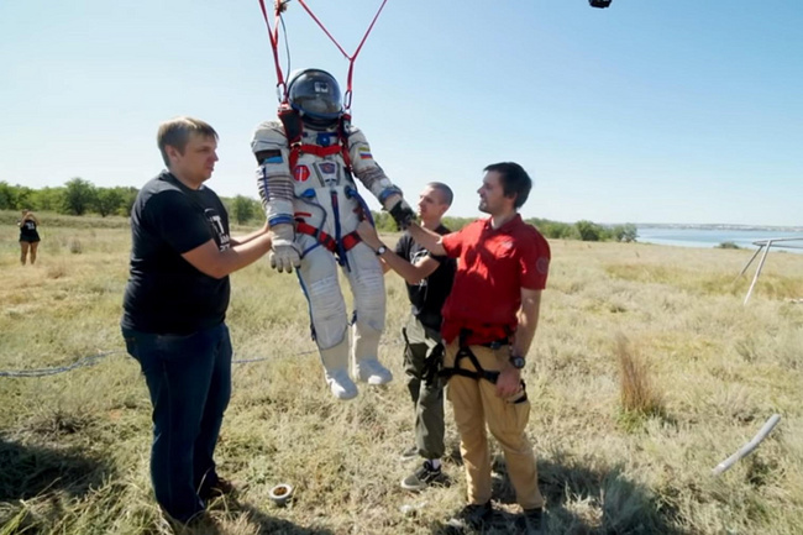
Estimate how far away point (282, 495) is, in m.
3.324
